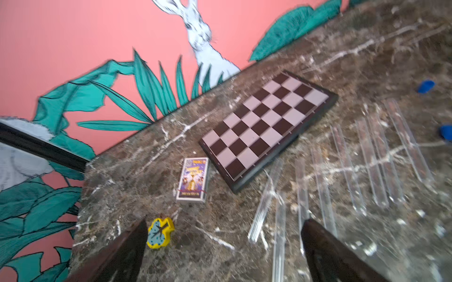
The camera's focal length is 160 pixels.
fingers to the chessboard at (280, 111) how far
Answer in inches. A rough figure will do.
12 in

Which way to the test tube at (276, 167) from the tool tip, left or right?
right

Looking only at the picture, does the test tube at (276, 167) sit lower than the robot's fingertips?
no

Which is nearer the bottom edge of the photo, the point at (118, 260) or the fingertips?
the point at (118, 260)

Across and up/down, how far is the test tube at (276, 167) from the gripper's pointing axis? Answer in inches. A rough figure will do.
right: 4 in; down: 4 in

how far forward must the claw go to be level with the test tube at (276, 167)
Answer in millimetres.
192 mm

